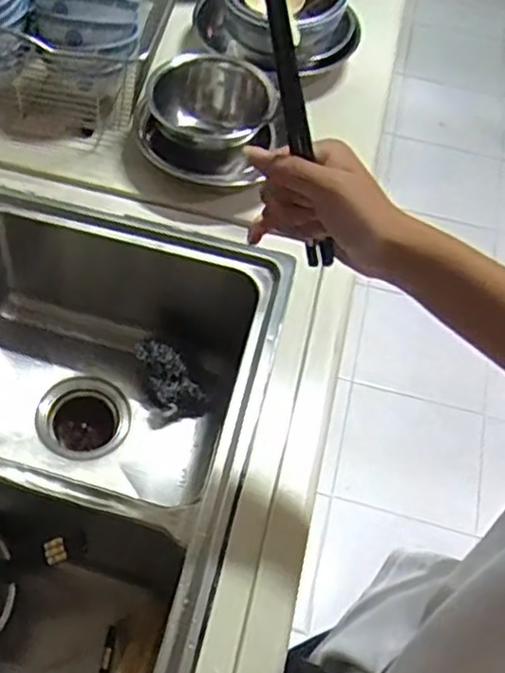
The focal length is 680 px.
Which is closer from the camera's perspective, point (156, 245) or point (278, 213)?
point (278, 213)

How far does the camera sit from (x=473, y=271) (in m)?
0.45

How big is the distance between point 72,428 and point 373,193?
52.4 cm

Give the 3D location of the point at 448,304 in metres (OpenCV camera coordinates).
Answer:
(0.119, -0.018, 0.462)

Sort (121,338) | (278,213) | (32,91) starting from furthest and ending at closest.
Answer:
(121,338)
(32,91)
(278,213)

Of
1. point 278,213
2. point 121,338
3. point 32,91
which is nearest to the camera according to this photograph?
point 278,213

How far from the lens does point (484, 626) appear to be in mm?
264

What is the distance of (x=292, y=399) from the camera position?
64.7cm

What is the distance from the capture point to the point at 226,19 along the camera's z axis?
3.010 feet

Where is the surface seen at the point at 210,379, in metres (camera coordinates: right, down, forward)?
(-0.054, 0.053, 0.817)

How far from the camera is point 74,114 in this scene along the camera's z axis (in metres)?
0.78

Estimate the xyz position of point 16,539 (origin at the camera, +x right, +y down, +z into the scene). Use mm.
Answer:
(-238, 205, 641)

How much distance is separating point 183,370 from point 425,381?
41.46 inches

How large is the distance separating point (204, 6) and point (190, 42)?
9.4 centimetres

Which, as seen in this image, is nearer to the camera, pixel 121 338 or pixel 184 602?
pixel 184 602

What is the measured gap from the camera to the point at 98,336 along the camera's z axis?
0.85 m

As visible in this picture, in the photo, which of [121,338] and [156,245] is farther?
[121,338]

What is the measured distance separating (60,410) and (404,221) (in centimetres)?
53.0

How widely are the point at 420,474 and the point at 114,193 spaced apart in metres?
1.10

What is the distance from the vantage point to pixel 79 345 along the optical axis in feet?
2.79

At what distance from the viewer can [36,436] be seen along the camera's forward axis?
762mm

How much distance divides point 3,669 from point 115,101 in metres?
0.61

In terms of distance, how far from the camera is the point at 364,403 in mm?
1701
